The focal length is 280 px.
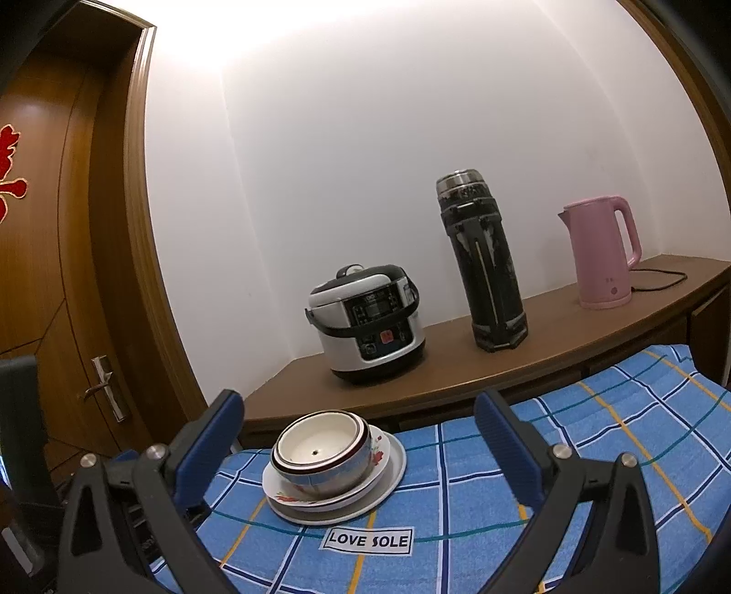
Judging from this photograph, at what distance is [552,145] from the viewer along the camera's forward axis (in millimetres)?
597

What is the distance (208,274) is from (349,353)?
0.41 m

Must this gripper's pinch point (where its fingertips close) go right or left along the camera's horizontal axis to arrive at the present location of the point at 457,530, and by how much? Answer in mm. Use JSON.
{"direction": "right", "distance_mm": 95}

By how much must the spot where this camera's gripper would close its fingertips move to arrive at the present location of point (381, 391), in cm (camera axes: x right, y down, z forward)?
(4.2, 10.1, 34.7)

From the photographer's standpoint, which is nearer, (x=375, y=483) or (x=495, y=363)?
(x=375, y=483)

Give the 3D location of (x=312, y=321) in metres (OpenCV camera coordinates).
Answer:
(-0.086, 0.017, 0.537)

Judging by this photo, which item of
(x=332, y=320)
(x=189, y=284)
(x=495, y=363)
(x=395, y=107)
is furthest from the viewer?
(x=395, y=107)

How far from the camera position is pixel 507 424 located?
3.17 inches

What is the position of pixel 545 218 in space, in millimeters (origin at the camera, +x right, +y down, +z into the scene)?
(558, -278, 656)

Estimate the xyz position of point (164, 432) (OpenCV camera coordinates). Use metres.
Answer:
(-0.438, 0.272, 0.483)

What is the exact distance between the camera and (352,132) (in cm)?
73.1

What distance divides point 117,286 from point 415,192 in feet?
2.60

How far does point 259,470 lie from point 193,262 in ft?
1.56

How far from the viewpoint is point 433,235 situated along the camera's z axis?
0.75 m

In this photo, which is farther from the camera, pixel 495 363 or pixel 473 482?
pixel 495 363

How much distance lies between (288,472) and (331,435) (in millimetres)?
96

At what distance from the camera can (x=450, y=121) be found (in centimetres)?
66.2

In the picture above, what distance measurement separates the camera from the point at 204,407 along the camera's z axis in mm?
494

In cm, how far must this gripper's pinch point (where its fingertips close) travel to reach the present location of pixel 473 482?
23.2

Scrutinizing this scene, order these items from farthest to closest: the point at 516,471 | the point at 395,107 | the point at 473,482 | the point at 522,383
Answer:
the point at 395,107
the point at 522,383
the point at 473,482
the point at 516,471

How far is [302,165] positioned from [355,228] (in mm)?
273

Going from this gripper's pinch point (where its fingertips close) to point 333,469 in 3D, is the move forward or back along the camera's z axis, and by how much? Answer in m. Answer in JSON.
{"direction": "forward", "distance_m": 0.130}

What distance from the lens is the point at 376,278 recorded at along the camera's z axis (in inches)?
19.46

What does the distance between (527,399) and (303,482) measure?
1.172 ft

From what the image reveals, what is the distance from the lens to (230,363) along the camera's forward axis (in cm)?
62.2

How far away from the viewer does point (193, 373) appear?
50.0cm

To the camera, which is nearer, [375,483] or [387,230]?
[375,483]
